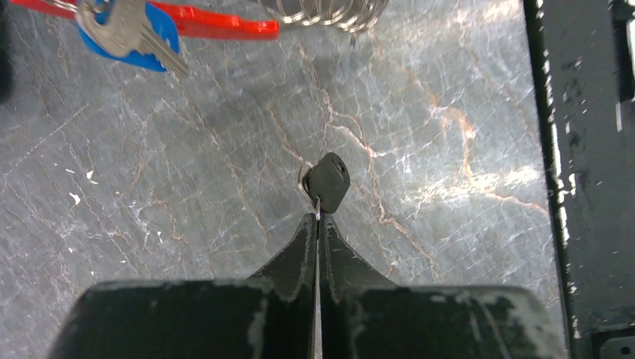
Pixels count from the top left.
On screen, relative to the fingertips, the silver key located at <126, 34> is higher.
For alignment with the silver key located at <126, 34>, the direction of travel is left.
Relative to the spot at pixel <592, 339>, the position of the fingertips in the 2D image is higher.
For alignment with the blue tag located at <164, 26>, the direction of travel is left.
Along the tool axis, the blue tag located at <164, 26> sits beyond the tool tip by 3.9 cm.
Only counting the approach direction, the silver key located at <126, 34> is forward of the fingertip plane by 1.8 cm.
